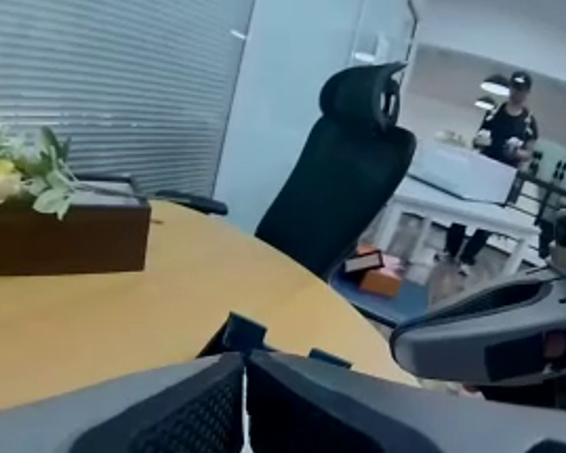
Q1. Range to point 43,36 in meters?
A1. 0.506 metres

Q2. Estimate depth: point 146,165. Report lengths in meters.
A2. 0.928 metres

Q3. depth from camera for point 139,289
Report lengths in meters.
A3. 0.374 metres

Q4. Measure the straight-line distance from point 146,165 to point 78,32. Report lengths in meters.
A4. 0.447 metres

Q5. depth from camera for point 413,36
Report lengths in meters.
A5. 3.262 metres

